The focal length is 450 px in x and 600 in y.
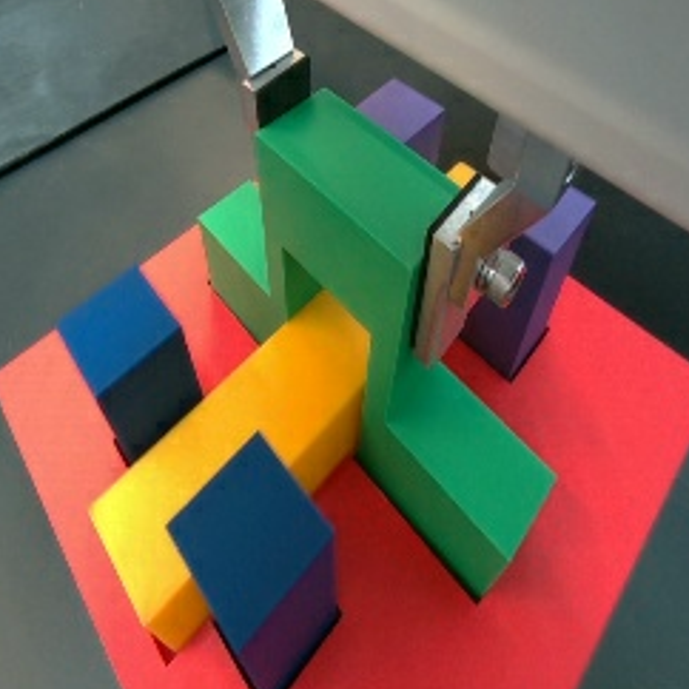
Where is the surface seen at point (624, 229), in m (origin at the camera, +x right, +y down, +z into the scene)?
(0.165, -0.051, 0.265)

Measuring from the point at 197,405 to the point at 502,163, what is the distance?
12.1 cm

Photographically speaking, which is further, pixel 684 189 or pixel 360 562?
pixel 360 562

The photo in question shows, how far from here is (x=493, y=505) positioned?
0.135m

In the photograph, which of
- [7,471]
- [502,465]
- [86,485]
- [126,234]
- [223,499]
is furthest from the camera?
[126,234]

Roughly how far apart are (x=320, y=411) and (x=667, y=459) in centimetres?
14.0

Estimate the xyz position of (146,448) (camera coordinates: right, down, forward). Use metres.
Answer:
(-0.071, 0.028, 0.156)

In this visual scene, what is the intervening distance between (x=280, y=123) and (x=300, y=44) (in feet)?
0.991

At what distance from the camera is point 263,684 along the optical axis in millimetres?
121

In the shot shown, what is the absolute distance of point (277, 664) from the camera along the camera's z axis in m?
0.122

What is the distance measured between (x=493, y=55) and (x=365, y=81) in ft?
1.060

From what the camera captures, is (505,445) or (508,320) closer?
(505,445)

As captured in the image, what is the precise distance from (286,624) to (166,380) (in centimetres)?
7.2

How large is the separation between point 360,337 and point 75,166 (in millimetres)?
315

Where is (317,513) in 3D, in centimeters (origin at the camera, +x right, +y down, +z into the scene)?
(-0.7, 3.2, 11.0)

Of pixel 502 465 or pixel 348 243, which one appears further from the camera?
pixel 502 465

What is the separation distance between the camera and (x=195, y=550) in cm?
10.5

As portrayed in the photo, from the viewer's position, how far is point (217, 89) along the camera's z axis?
41.4cm

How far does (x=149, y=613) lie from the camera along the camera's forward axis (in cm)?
12.4

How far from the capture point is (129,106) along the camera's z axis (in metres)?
0.402

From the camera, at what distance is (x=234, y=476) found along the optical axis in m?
0.115

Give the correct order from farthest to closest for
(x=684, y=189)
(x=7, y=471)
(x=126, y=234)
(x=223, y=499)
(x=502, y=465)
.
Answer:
(x=126, y=234) → (x=7, y=471) → (x=502, y=465) → (x=223, y=499) → (x=684, y=189)

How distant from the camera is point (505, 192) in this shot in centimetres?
9.4
